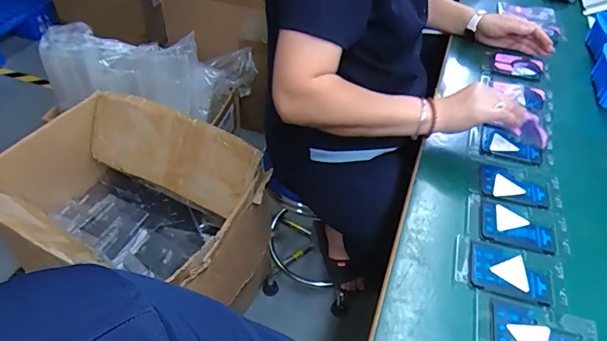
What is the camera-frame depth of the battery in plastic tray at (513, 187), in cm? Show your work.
Opposite edges: (479, 178), (547, 195)
Real size across the line of sight ≈ 10.1 cm
Size in the image = √((547 − 479)² + (195 − 178)²) = 70 px
Focal length ≈ 430 px
Distance = focal length × real size / size in the image = 430 × 10.1 / 70 = 62.0 cm
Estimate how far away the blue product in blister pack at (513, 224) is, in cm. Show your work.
Opposite edges: (479, 218), (554, 238)
Real size across the line of sight ≈ 10.3 cm
Size in the image = √((554 − 479)² + (238 − 218)²) = 78 px
Distance = focal length × real size / size in the image = 430 × 10.3 / 78 = 56.8 cm
